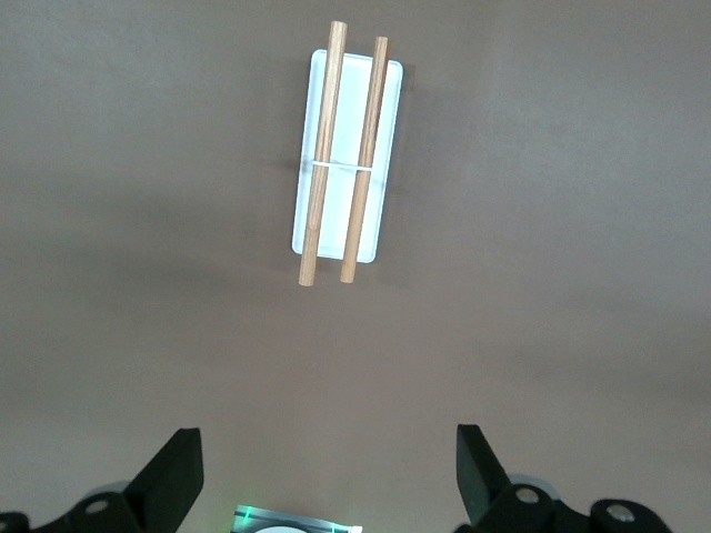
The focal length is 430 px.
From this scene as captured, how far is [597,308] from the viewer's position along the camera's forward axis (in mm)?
572

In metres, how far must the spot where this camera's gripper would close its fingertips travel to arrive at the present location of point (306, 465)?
0.520

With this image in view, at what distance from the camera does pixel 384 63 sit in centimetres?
39.6

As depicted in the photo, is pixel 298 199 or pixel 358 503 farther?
pixel 358 503

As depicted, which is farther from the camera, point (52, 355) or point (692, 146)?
point (52, 355)

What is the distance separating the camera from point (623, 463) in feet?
2.084

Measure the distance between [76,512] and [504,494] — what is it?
0.104 metres

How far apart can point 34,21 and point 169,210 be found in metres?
0.245

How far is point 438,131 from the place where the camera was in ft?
1.684

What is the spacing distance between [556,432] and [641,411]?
0.125 metres

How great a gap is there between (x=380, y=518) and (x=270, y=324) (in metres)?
0.351

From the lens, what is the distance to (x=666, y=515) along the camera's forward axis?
66.0 centimetres

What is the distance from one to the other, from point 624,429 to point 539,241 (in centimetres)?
31.8

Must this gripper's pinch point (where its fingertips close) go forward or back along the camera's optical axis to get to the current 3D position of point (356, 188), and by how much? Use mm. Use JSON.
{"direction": "forward", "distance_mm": 276}

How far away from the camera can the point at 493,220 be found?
54.1 cm

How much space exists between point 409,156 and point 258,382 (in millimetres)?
362

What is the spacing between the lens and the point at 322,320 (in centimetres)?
57.2

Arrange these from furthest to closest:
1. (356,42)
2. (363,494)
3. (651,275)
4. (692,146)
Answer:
(363,494) → (651,275) → (692,146) → (356,42)

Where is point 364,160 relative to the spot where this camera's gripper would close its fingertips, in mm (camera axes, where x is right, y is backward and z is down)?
(16, -265, -173)

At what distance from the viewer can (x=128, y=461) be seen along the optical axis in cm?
62.3

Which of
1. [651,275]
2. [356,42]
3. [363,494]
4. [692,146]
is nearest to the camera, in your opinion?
[356,42]

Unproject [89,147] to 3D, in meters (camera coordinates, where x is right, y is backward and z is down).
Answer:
(-0.323, -0.512, -0.149)

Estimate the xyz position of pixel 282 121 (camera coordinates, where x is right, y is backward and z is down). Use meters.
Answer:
(-0.090, -0.508, -0.177)

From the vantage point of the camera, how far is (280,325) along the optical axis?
0.573 meters

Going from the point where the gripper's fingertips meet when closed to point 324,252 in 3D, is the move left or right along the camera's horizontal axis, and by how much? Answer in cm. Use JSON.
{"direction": "left", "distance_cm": 3.2}

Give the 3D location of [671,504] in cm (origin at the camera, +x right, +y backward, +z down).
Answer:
(47.9, -65.5, 35.8)

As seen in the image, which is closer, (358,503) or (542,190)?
(542,190)
